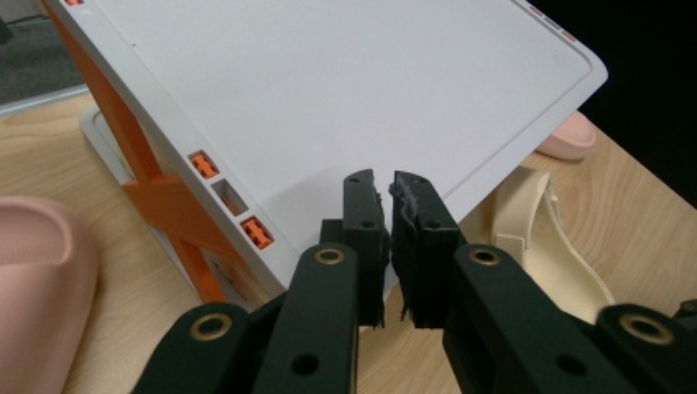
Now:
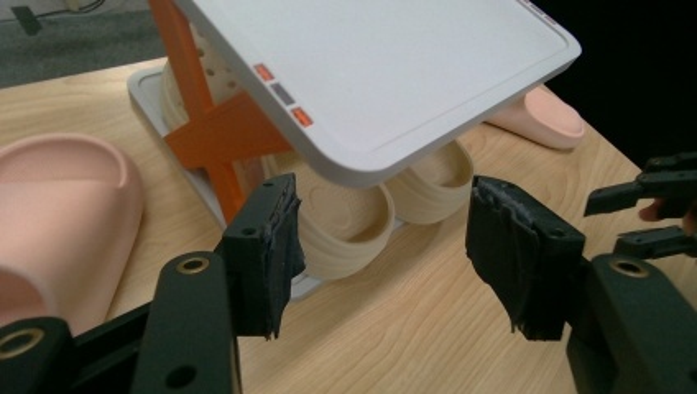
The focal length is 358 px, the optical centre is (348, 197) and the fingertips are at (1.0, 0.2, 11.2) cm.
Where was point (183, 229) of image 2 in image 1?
[148, 295]
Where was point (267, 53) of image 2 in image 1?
[210, 132]
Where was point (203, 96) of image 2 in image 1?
[147, 164]
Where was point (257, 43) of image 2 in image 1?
[196, 118]
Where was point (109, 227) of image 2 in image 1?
[48, 316]
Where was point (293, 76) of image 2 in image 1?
[248, 163]
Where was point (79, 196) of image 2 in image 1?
[8, 284]
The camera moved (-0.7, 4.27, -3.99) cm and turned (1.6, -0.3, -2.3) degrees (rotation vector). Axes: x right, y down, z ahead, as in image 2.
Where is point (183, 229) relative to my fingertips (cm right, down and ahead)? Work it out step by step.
Same point in image 1: (148, 295)
Lens distortion: small
Corrected for the turn = (148, 295) rotated by (-1.6, 0.3, 2.3) degrees = (145, 297)
Parallax in y = 297 − 229 = 68 px
Pixels from centre = 297 − 197 = 100 px
Depth = (focal length × move down − pixels from centre × move ahead) ÷ parallax = (358 × 4.27 − 100 × (-3.99)) ÷ 68 = (1528.66 − (-399)) ÷ 68 = 1927.66 ÷ 68 = 28.3 cm
Right of the camera = (x − centre x) × depth ÷ focal length = (183 − 348) × 28.3 ÷ 358 = -13.0 cm
Down from the camera = (y − centre y) × depth ÷ focal length = (229 − 197) × 28.3 ÷ 358 = 2.5 cm
From the fingertips = (right, down, depth) − fingertips = (-13.0, 2.5, 28.3) − (1.0, 0.2, 11.2) = (-14.0, 2.3, 17.1) cm
Between the fingers? no
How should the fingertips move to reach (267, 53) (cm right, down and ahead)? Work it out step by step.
Same point in image 1: (210, 132)
Lens distortion: small
Corrected for the turn = (210, 132) rotated by (-1.6, 0.3, 2.3) degrees = (215, 137)
Parallax in y = 137 − 53 = 84 px
Pixels from centre = 137 − 197 = -60 px
Depth = (focal length × move down − pixels from centre × move ahead) ÷ parallax = (358 × 4.27 − (-60) × (-3.99)) ÷ 84 = (1528.66 − 239.4) ÷ 84 = 1289.26 ÷ 84 = 15.3 cm
Right of the camera = (x − centre x) × depth ÷ focal length = (267 − 348) × 15.3 ÷ 358 = -3.5 cm
Down from the camera = (y − centre y) × depth ÷ focal length = (53 − 197) × 15.3 ÷ 358 = -6.2 cm
From the fingertips = (right, down, depth) − fingertips = (-3.5, -6.2, 15.3) − (1.0, 0.2, 11.2) = (-4.5, -6.4, 4.1) cm
Between the fingers? no
